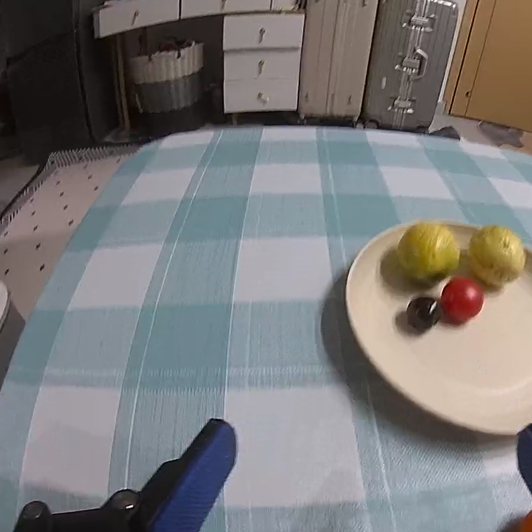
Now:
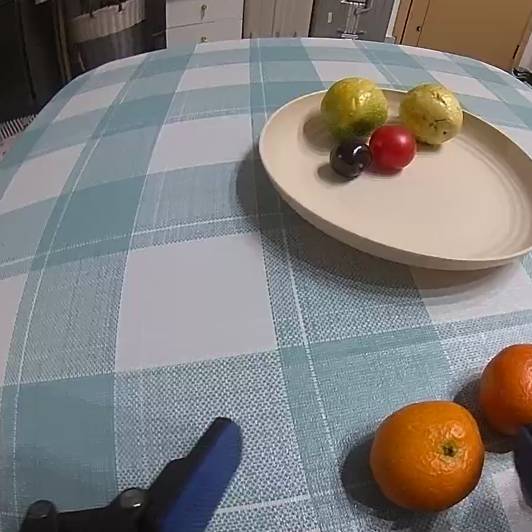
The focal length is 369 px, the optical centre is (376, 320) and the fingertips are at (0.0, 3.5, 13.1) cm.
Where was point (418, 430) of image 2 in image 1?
out of view
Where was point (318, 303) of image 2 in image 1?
[398, 458]
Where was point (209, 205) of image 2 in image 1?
[298, 350]
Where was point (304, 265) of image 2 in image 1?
[386, 422]
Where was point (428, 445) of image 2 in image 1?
out of view
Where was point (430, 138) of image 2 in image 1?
[495, 282]
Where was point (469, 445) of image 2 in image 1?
out of view
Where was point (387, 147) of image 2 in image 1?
[457, 301]
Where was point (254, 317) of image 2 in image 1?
[345, 468]
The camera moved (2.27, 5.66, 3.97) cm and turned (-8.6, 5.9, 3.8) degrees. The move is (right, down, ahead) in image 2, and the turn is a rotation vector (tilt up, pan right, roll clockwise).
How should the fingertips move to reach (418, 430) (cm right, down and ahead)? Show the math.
Same point in image 1: out of view, so can't triangulate
Depth ~ 11.5 cm
Right of the camera ~ 1.4 cm
Down from the camera ~ 3.6 cm
From the fingertips = (right, down, depth) - fingertips = (1.4, 3.6, 11.5) - (0.0, 3.5, 13.1) = (1.4, 0.1, -1.6) cm
If I closed now, would that point be between the fingertips? yes
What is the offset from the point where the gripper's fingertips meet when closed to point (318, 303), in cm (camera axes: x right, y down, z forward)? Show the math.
Same point in image 1: (398, 458)
Lens distortion: too large to triangulate
Depth ~ 17.2 cm
Right of the camera = (x - centre x) * depth / focal length = (318 - 376) * 17.2 / 369 = -2.7 cm
Down from the camera = (y - centre y) * depth / focal length = (303 - 320) * 17.2 / 369 = -0.8 cm
From the fingertips = (right, down, depth) - fingertips = (-2.7, -0.8, 17.2) - (0.0, 3.5, 13.1) = (-2.7, -4.3, 4.1) cm
If I closed now, would that point be between the fingertips? no
